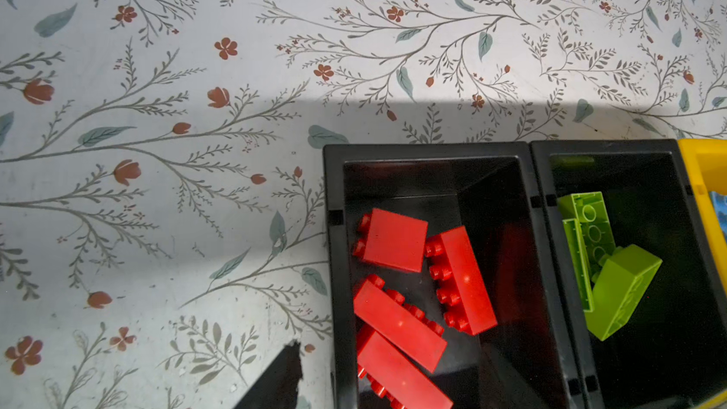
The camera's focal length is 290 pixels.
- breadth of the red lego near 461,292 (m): 0.034
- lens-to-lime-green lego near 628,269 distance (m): 0.193
